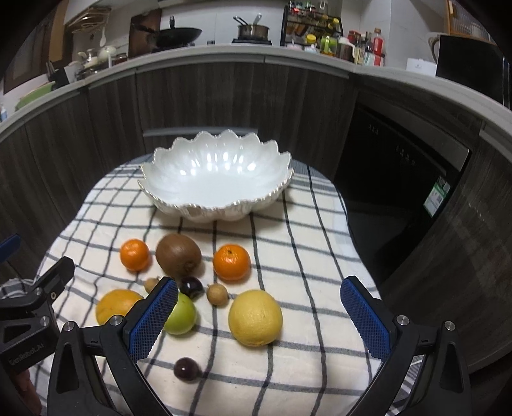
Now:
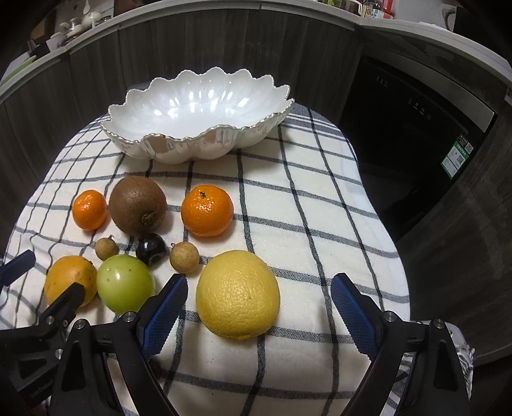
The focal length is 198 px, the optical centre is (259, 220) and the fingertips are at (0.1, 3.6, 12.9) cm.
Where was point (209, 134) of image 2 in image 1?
[233, 207]
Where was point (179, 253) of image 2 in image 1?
[215, 291]
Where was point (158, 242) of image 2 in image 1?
[197, 283]
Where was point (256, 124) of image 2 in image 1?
[266, 196]
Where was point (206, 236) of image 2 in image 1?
[231, 280]
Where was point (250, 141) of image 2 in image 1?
[261, 208]
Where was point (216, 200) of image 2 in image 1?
[239, 255]
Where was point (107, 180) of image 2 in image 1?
[144, 230]
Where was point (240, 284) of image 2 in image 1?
[258, 308]
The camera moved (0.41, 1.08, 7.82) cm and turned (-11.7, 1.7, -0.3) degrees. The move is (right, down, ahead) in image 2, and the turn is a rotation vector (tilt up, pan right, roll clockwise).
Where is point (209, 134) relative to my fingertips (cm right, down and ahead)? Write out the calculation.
In image 1: (233, 207)
Lens distortion: too large to triangulate
Depth ~ 16.4 cm
Right of the camera ~ -4.5 cm
Down from the camera ~ -7.7 cm
Offset = (right, down, depth) - fingertips = (-4.5, -7.7, 16.4) - (0.1, 3.6, 12.9) = (-4.6, -11.3, 3.5) cm
Between the fingers? no
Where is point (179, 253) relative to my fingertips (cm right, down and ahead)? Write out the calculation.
In image 1: (215, 291)
Lens distortion: small
Without the rotation = (215, 291) rotated by (11.7, -1.7, 0.3) degrees = (211, 248)
Disparity in x = 211 - 179 = 32 px
Pixels from centre = 211 - 259 = -48 px
Depth = (focal length * move right - pixels from centre * move ahead) / disparity = (198 * 0.41 - (-48) * 7.82) / 32 = (81.18 - (-375.36)) / 32 = 456.54 / 32 = 14.3 cm
Right of the camera ~ -6.1 cm
Down from the camera ~ 2.6 cm
Offset = (right, down, depth) - fingertips = (-6.1, 2.6, 14.3) - (0.1, 3.6, 12.9) = (-6.2, -1.0, 1.4) cm
Between the fingers? no
